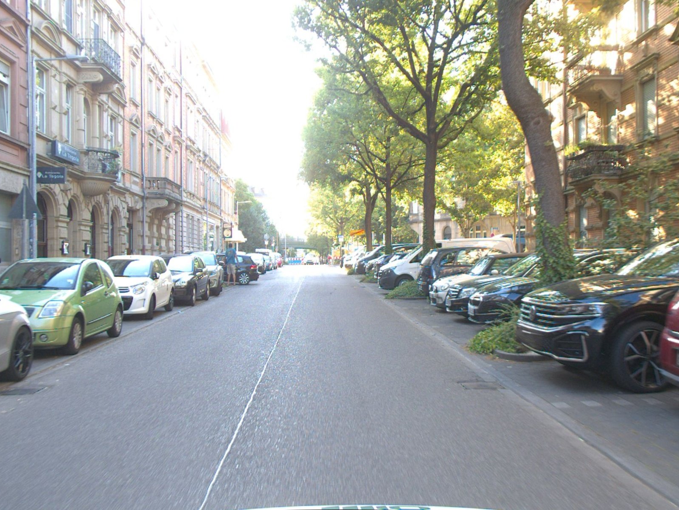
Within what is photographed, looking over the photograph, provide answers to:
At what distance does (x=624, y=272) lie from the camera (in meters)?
8.72

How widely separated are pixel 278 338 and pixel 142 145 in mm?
26314

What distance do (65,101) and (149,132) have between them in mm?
11408

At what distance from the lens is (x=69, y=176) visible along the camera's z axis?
2528 cm

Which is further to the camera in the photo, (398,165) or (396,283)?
(398,165)

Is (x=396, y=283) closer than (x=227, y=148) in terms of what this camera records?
Yes

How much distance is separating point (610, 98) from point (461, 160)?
11.2 metres

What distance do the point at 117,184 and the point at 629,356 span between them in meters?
28.2

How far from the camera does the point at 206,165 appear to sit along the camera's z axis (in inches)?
2253

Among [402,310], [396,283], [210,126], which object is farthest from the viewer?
[210,126]

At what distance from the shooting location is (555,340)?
25.4 ft

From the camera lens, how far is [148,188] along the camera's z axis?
36.2m

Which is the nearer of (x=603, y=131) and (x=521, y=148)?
(x=603, y=131)

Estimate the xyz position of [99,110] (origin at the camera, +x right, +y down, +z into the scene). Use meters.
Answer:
(-10.33, -5.92, 29.43)

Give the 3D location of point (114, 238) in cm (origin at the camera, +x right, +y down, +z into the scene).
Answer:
(-1054, -75, 3205)

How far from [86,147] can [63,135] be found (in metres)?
1.68

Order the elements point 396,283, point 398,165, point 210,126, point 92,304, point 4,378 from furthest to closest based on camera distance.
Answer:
1. point 210,126
2. point 398,165
3. point 396,283
4. point 92,304
5. point 4,378

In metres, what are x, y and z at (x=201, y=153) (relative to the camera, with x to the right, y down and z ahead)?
(-11.07, -7.78, 54.96)

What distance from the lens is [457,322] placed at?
14752mm

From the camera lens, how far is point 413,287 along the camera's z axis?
74.3ft

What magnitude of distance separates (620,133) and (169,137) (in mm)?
27818

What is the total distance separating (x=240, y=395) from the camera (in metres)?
7.39

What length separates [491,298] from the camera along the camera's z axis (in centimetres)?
1240
